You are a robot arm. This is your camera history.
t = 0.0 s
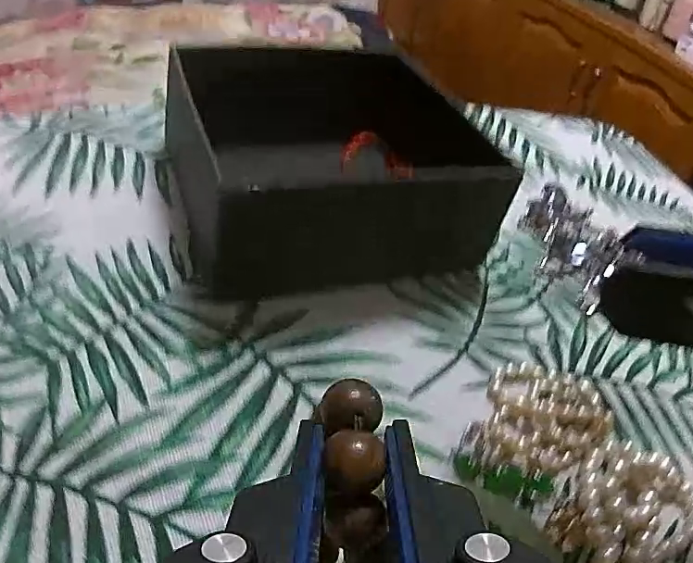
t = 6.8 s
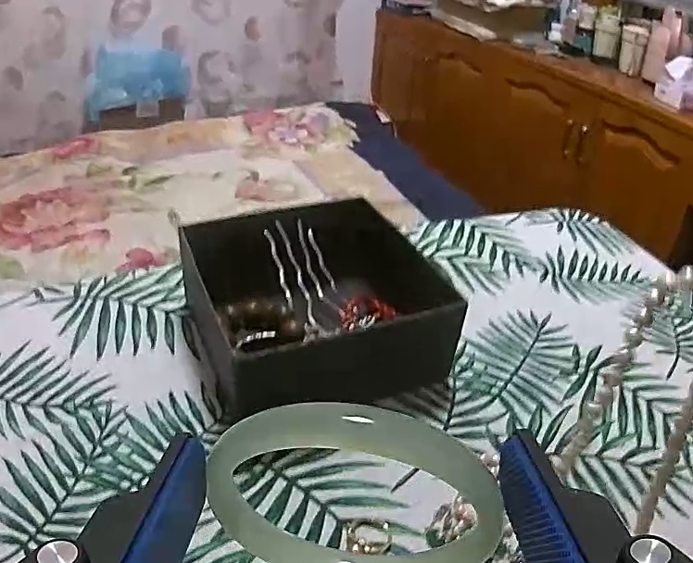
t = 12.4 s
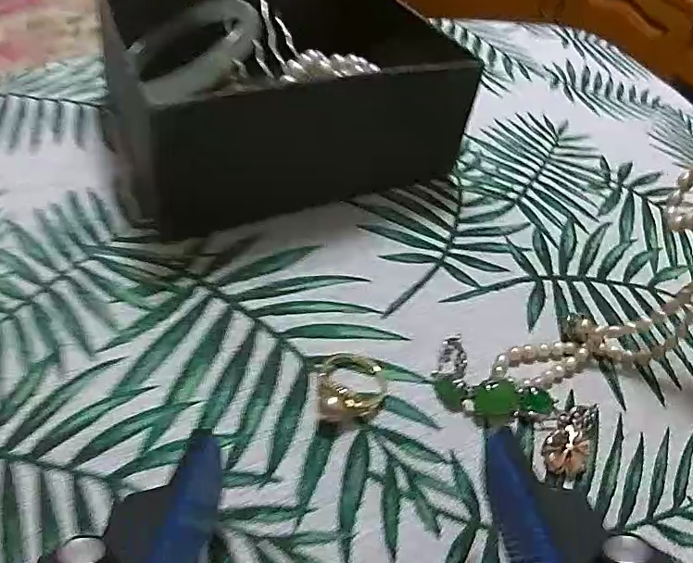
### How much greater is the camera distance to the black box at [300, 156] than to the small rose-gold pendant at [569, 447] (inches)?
1.5

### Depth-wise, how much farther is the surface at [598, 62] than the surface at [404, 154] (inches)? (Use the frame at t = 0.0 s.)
39.4

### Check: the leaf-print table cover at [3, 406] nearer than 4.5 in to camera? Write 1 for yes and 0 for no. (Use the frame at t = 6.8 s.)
0

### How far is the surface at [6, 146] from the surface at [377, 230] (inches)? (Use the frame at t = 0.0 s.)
8.2

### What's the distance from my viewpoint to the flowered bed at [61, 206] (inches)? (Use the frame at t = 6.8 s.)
42.0

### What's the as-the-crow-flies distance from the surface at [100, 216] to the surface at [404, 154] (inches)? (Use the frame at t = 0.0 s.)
6.4

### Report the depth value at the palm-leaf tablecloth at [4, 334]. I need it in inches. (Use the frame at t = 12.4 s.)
6.3

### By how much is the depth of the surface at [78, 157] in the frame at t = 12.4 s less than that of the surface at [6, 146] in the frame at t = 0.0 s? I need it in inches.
1.6

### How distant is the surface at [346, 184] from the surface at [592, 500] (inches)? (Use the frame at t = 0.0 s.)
5.5

